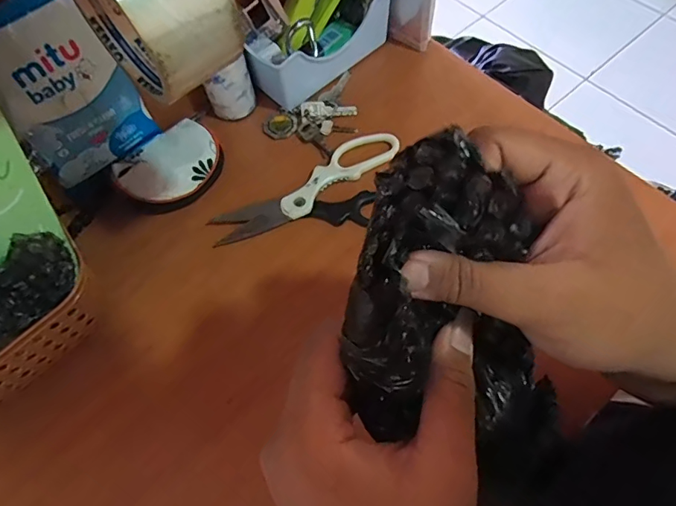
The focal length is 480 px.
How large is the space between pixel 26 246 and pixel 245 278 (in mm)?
168

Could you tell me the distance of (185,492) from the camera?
1.184 ft

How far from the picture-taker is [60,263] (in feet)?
1.085

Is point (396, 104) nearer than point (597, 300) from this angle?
No

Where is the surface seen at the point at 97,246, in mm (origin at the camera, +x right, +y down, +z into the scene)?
(-227, -6, 452)

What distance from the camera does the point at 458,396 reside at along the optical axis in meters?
0.189

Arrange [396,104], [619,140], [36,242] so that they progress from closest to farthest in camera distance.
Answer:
[36,242], [396,104], [619,140]

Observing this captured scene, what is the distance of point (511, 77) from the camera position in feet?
2.125

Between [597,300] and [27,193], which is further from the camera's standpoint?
[27,193]

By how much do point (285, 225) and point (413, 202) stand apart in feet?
0.911

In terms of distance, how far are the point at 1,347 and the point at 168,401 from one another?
125 millimetres

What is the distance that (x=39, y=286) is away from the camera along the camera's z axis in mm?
332

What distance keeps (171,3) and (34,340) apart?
25.5 cm

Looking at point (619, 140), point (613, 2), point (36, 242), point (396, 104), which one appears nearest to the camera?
point (36, 242)

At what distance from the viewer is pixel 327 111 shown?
49.9 centimetres

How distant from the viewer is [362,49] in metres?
0.528

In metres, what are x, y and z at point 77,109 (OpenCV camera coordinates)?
(-0.225, -0.124, 0.414)

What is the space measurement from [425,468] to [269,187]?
34.0 centimetres

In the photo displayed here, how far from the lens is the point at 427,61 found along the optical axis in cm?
52.1

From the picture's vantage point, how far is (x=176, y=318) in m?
0.416

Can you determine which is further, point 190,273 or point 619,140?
point 619,140

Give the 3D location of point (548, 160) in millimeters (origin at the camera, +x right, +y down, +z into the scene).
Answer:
(80, -35, 181)

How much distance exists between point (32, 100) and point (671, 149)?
155.9 cm
